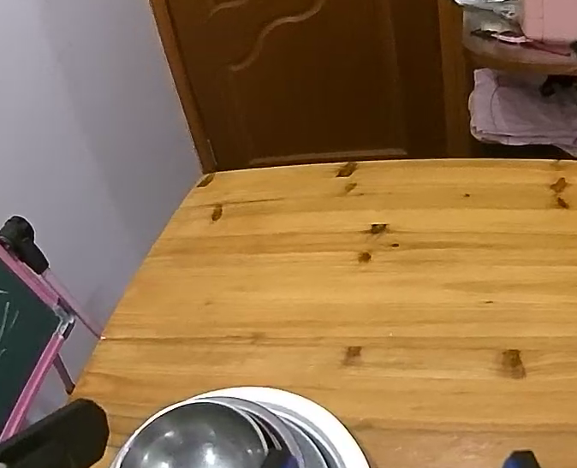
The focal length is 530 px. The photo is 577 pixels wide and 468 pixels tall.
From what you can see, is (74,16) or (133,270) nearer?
(74,16)

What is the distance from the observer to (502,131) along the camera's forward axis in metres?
1.085

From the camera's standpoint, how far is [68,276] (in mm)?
1232

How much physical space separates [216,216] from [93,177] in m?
0.787

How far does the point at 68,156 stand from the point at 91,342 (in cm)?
47.4

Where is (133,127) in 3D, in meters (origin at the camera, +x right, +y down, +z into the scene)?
(-0.465, -0.325, 1.496)

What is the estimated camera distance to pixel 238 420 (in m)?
0.306

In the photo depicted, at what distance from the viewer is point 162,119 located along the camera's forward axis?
1634 mm

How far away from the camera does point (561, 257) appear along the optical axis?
0.474m

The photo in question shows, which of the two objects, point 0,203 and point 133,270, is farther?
point 133,270

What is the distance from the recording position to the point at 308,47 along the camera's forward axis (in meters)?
1.519

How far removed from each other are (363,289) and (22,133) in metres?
0.957

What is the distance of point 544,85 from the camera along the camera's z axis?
1.190m

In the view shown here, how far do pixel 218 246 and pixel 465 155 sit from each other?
3.824ft

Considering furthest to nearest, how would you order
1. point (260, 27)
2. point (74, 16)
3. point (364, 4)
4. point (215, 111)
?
1. point (215, 111)
2. point (260, 27)
3. point (364, 4)
4. point (74, 16)

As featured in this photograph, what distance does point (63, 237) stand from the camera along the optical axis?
1222 millimetres

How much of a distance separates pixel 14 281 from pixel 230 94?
109.7 cm

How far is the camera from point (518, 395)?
0.364m

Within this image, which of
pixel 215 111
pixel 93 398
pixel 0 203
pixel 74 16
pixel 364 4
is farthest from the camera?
pixel 215 111

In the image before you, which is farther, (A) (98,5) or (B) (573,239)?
(A) (98,5)

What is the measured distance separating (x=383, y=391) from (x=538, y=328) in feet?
0.485

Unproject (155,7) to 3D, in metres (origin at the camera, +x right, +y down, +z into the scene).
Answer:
(-0.447, -0.726, 1.529)

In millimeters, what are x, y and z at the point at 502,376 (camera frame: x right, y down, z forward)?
(170, 113, 382)
